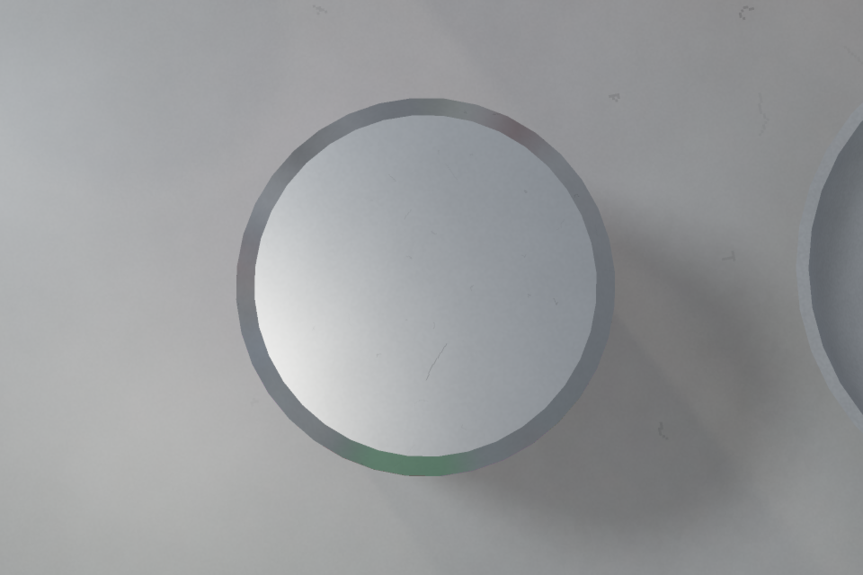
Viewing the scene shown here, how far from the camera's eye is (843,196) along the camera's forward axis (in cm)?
42.5

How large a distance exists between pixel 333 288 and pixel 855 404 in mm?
143

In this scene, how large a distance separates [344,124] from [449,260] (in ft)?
0.111

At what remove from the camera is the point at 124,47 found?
0.445 metres

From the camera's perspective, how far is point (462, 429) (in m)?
0.331

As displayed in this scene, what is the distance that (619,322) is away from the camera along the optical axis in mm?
442

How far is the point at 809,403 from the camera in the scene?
44.1 cm

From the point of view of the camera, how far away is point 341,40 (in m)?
0.445

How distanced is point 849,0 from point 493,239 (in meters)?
0.162

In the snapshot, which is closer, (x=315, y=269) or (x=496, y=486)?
(x=315, y=269)

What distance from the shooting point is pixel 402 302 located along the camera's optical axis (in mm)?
332

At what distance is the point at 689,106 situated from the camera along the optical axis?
44.5cm

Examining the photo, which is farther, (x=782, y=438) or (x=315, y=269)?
(x=782, y=438)

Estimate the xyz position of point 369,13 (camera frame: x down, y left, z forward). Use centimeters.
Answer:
(-7.1, 1.6, 44.6)

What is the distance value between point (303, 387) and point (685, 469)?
0.144 metres

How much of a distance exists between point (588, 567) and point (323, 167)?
0.154m

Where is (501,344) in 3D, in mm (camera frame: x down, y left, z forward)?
(11, -13, 331)

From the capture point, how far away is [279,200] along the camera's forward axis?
33.3 centimetres

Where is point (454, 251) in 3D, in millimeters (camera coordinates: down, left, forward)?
(-7, -4, 332)

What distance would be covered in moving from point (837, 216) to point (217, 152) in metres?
0.157

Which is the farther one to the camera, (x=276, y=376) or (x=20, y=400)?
(x=20, y=400)
